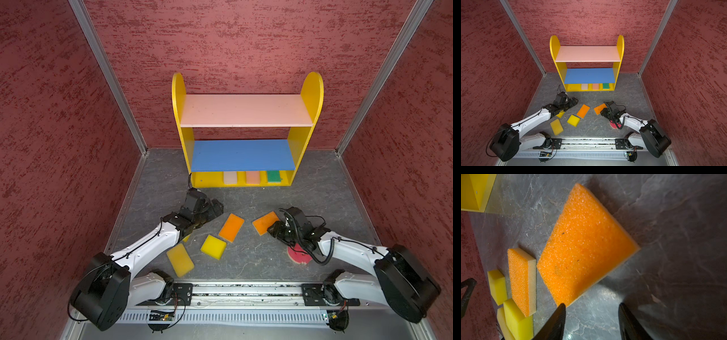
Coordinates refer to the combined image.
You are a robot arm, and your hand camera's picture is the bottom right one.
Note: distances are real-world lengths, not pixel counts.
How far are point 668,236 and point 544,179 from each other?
154 millimetres

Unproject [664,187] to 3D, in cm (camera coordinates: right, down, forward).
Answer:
(4.6, -4.3, 6.6)

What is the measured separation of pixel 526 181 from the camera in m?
0.147

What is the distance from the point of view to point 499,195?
0.215 metres

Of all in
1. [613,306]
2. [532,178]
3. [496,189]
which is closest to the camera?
[613,306]

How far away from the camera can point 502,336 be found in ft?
1.605

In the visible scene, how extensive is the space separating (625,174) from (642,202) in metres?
0.025

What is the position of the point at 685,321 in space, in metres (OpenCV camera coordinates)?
(0.064, 0.043, 0.076)

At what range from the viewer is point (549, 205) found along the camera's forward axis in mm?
129

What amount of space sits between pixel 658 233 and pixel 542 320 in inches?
9.77

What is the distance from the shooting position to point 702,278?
0.066m

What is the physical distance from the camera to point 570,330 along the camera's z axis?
15.7 cm

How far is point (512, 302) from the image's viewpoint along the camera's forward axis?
243 mm

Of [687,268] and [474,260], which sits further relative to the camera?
[474,260]

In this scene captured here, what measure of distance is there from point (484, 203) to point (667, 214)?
43.1cm

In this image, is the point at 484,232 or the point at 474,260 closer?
the point at 484,232

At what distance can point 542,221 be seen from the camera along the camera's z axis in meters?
0.144
